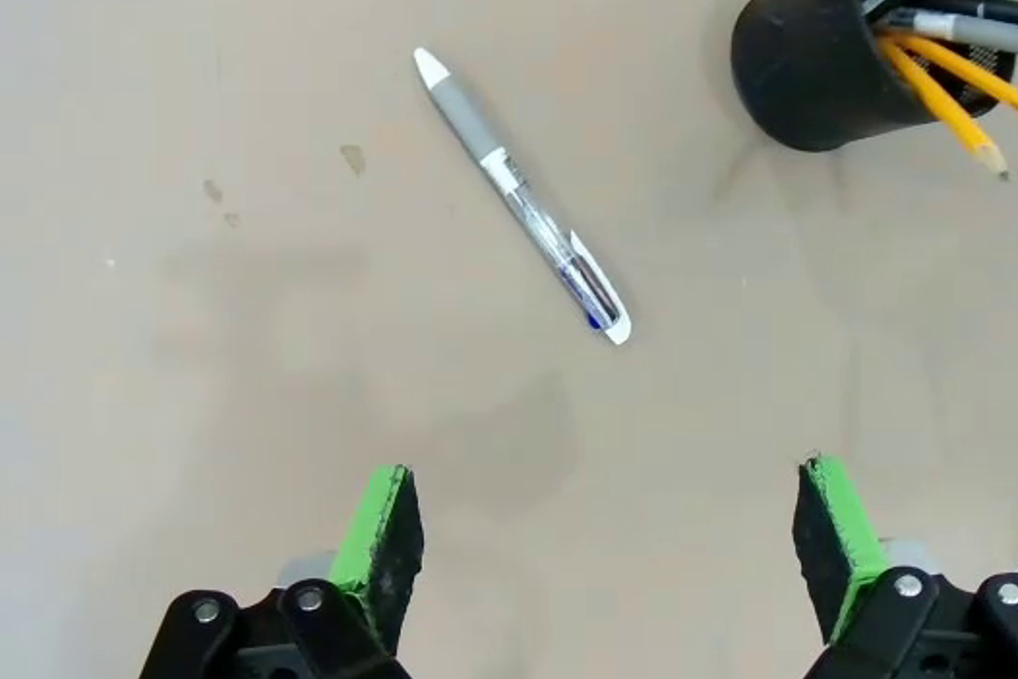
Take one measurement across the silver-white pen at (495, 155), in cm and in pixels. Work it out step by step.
Real size: about 14.4 cm
Edge pixels: (420, 49), (626, 339)
Size in the image = sqrt((626 - 420)^2 + (339 - 49)^2) = 356 px
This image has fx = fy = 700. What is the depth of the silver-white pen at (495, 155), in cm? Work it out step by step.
Distance = focal length * real size / size in the image = 700 * 14.4 / 356 = 28.3 cm
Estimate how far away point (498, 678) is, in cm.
28.5
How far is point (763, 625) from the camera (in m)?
0.317
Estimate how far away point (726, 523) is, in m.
0.309
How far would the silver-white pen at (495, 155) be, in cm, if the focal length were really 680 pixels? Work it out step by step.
Distance = focal length * real size / size in the image = 680 * 14.4 / 356 = 27.5 cm
